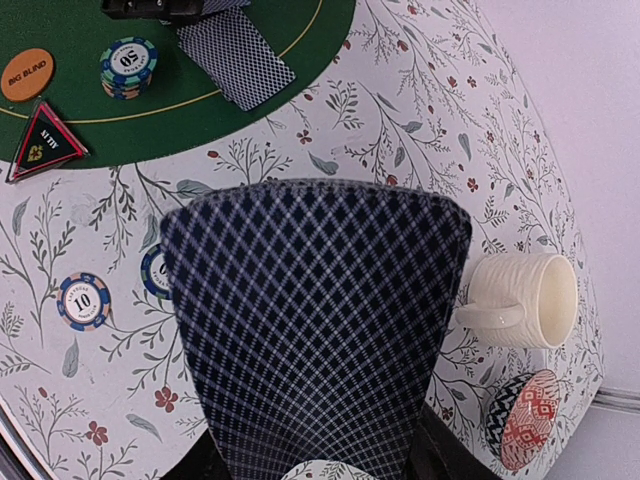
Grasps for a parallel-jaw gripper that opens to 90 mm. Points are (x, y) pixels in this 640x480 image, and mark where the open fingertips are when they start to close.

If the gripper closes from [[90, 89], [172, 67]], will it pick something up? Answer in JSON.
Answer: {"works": true}

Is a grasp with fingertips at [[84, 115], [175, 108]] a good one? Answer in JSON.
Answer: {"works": false, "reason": "slips"}

